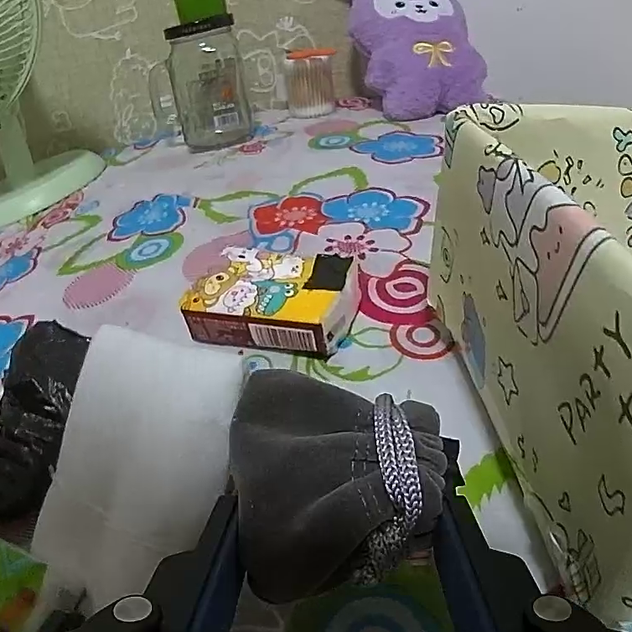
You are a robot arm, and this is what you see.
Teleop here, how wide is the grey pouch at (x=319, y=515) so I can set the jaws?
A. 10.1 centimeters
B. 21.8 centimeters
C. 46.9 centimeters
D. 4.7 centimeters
D
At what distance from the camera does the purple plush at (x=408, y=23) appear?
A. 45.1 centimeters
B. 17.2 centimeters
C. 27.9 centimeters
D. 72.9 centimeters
A
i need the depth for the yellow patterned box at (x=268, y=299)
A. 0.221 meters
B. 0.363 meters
A
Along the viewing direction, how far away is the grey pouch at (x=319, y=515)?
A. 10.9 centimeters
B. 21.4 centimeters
A
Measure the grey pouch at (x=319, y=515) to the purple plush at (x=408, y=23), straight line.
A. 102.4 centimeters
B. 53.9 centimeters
B
